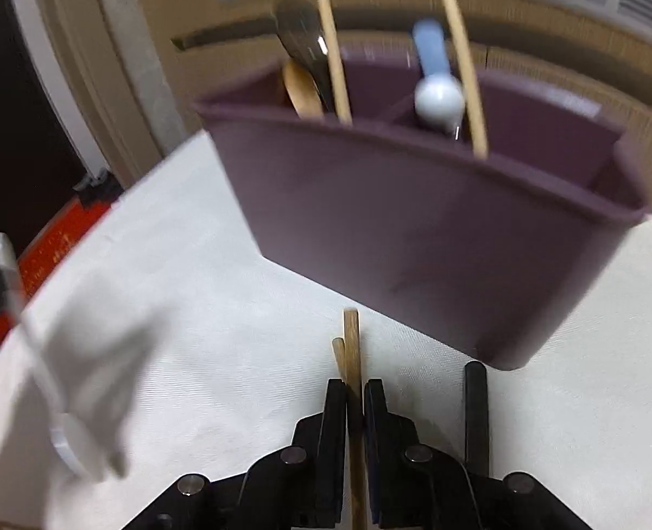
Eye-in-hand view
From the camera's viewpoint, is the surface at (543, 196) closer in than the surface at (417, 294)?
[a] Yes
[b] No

a

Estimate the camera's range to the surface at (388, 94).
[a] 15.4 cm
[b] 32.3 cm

a

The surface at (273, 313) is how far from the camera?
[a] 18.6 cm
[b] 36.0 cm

a

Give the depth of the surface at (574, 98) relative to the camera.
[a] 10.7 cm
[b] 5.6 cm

a

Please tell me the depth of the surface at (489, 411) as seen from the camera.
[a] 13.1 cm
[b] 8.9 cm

a

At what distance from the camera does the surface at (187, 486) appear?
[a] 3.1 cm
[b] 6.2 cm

b

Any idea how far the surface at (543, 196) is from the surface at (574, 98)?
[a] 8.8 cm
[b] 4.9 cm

a

